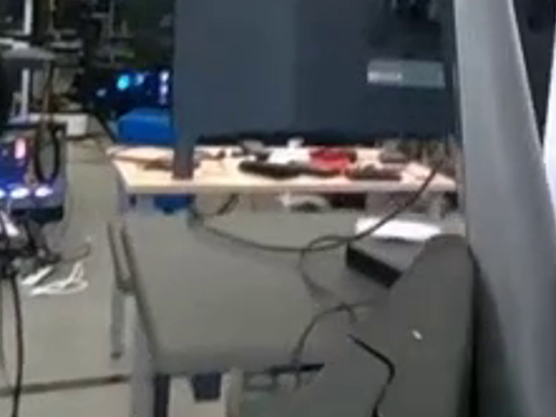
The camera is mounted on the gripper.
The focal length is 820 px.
> Estimate the distance between the camera and the point at (66, 222).
About 4303 millimeters.
> Estimate the distance between the camera and the point at (411, 116).
About 1094 millimeters.
> Estimate the distance between the camera and the point at (134, 410).
About 2750 millimeters.
> Estimate the distance between the camera and the point at (532, 212).
About 98 millimeters.
